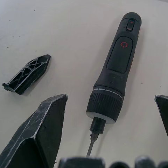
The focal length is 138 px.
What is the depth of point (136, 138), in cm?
14.1
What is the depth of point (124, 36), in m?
0.18
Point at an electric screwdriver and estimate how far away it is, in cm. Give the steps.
Pixel: (117, 73)
Opposite edges: (97, 80), (125, 88)
Size in the image = sqrt((125 - 97)**2 + (88 - 80)**2) = 29 px
Actual size ~ 3.2 cm
Distance from the camera = focal length * actual size / size in the image = 138 * 3.2 / 29 = 15.2 cm
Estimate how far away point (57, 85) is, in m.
0.18
